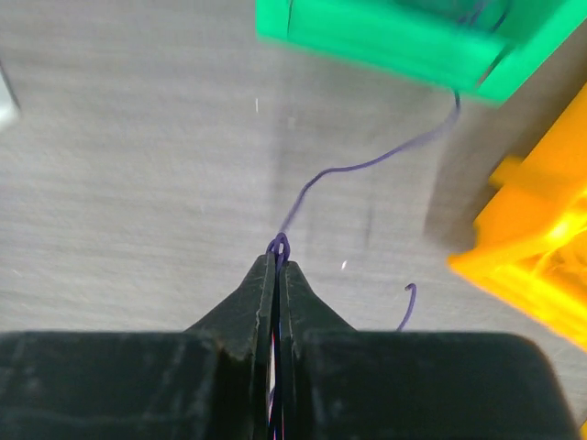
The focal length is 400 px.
farther from camera (point <201, 119> vs point <441, 57>): point <201, 119>
point <535, 404> depth (mm): 31
point <201, 119>–point <441, 57> distance (mm): 130
